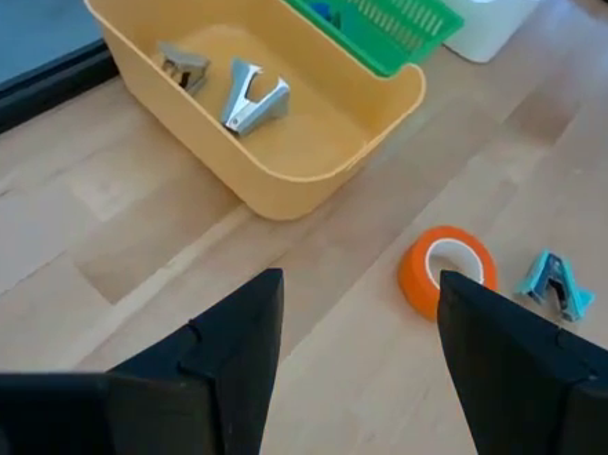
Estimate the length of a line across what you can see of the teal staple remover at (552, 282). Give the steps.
Real size ≈ 4.5 cm
Endpoints: (530, 270), (589, 302)
Size in pixels = √((589 - 530)² + (302 - 270)²) = 67 px
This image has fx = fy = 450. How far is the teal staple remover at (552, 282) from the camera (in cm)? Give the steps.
Depth = focal length × real size / size in pixels = 450 × 4.5 / 67 = 30.2 cm
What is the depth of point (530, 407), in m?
0.067
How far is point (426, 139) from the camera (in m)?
0.382
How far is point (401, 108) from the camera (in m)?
0.313
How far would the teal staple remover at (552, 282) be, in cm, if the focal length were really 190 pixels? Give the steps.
Depth = focal length × real size / size in pixels = 190 × 4.5 / 67 = 12.8 cm
